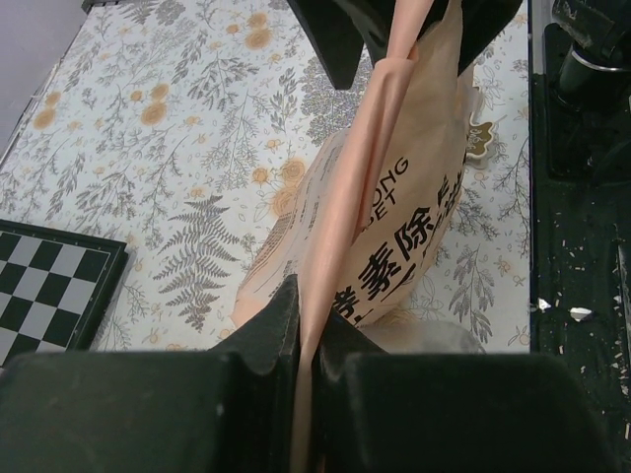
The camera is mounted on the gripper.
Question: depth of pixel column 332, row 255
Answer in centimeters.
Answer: It's about 9.9 cm away.

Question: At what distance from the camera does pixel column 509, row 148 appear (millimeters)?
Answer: Roughly 387 mm.

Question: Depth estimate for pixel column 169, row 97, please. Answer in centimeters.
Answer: It's 54.3 cm away.

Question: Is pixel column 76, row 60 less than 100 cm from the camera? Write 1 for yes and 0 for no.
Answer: 1

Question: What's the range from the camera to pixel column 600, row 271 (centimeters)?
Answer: It's about 32.3 cm away.

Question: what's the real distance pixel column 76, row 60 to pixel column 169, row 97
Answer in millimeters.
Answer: Estimated: 234 mm.

